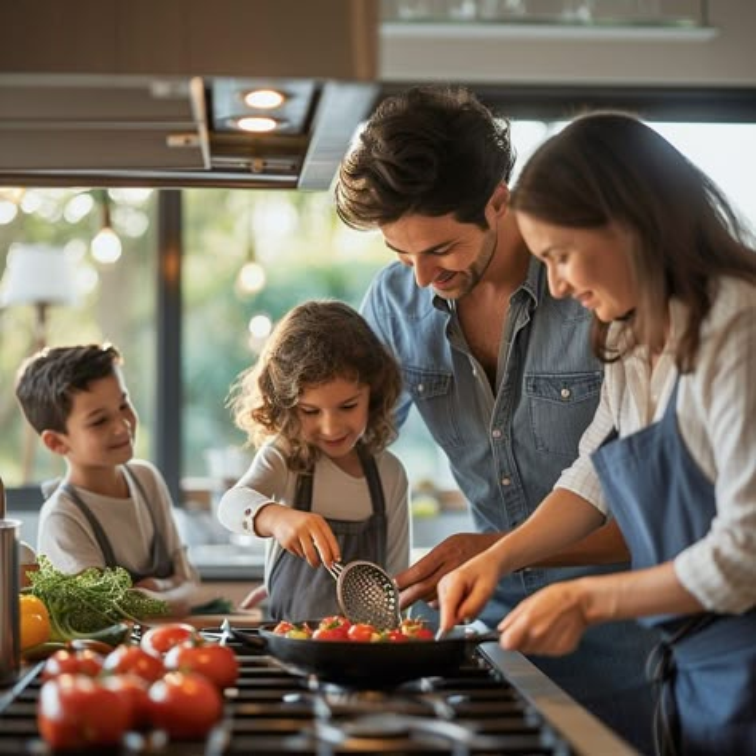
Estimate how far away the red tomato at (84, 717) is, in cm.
126.2
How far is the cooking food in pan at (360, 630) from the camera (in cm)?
186.3
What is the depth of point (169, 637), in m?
1.78
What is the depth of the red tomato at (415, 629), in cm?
190.4
